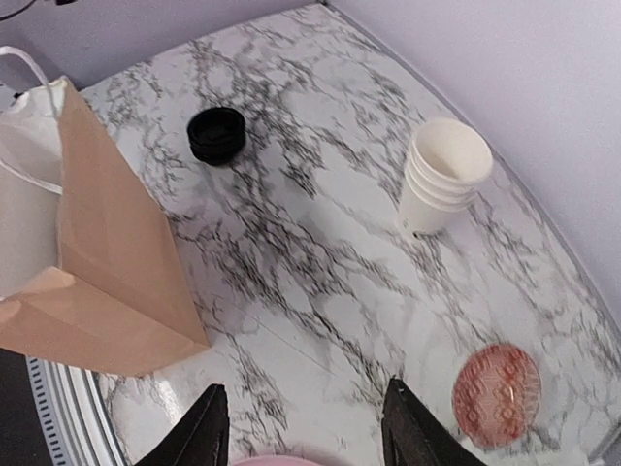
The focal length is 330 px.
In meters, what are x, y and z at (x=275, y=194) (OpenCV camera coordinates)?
(-0.040, -0.052, 0.480)

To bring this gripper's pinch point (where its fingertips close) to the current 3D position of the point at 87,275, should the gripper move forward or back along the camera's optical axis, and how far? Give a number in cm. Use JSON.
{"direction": "forward", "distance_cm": 7.5}

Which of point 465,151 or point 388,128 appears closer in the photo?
point 465,151

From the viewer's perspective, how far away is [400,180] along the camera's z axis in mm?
486

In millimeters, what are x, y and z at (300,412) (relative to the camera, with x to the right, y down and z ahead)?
(-3, 208, 347)

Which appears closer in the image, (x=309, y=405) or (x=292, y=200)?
(x=309, y=405)

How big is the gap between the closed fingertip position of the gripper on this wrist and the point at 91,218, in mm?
186

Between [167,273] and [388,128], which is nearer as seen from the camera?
[167,273]

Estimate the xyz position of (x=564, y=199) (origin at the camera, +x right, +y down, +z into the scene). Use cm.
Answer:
(41.7, -5.0, 41.9)

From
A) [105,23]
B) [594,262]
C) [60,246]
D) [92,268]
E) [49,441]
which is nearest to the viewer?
[60,246]

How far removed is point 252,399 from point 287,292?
0.14 meters

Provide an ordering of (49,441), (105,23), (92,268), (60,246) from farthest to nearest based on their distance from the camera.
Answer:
(105,23) > (49,441) > (92,268) > (60,246)

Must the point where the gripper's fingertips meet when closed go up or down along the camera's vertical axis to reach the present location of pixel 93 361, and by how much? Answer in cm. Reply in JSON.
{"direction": "down", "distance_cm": 7.2}

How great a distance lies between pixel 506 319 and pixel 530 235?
0.15 metres

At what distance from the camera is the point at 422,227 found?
39.6 centimetres

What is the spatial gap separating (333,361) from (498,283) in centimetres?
25.1

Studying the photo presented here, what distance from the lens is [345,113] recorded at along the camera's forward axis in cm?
55.3

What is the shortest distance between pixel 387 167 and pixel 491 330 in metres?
0.28

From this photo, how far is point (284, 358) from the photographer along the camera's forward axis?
0.38 metres

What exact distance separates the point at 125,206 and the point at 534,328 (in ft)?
1.69

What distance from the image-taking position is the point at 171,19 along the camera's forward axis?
66.0 cm

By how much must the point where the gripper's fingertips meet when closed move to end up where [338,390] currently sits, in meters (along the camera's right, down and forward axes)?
(0.040, 0.134, 0.264)

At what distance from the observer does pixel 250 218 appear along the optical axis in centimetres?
46.3

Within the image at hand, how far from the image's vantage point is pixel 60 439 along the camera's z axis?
318 millimetres

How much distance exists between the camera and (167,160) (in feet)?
1.70

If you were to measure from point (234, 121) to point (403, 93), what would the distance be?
0.32m

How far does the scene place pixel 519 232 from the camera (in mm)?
441
